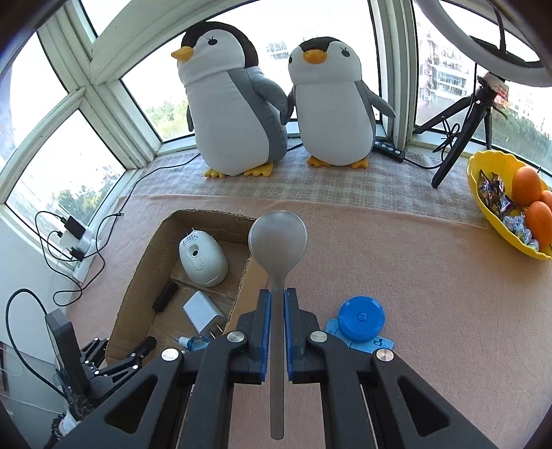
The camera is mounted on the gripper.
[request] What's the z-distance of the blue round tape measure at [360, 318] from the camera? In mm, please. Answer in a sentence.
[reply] From the viewpoint of this photo, the blue round tape measure at [360, 318] is 194 mm away.
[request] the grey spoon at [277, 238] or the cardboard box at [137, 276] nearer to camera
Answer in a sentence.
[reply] Weighing the grey spoon at [277, 238] against the cardboard box at [137, 276] for camera distance, the nearer is the grey spoon.
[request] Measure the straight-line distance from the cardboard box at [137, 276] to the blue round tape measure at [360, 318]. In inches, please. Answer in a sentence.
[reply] The distance of the cardboard box at [137, 276] from the blue round tape measure at [360, 318] is about 11.4 in.
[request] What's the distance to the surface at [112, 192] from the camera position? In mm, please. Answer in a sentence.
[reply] The surface at [112, 192] appears at a camera distance of 528 mm.
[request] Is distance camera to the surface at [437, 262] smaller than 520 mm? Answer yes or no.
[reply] yes
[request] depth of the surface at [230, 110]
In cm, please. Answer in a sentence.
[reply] The depth of the surface at [230, 110] is 28.5 cm.
